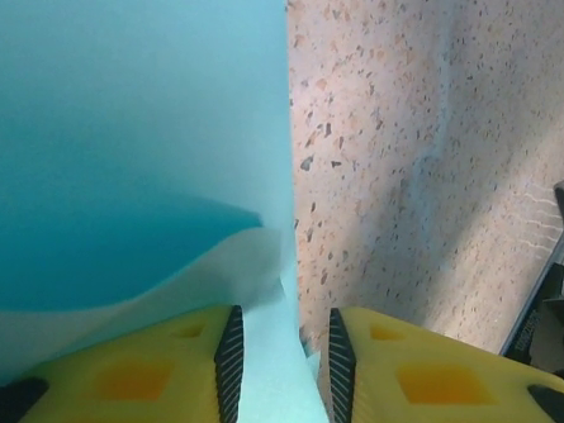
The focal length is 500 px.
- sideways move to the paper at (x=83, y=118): Left 3 centimeters.
